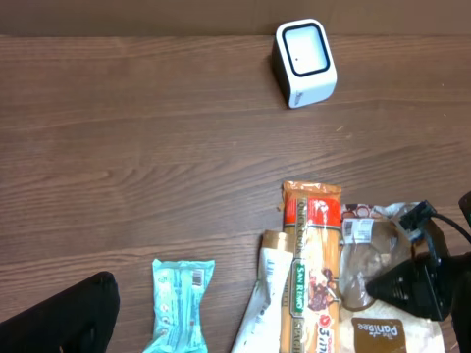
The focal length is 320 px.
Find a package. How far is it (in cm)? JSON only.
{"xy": [310, 303], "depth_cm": 45.1}
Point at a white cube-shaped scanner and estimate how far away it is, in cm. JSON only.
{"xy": [303, 67], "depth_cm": 53.0}
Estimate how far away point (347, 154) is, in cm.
57.3
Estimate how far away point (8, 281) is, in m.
0.42
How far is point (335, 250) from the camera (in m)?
0.49
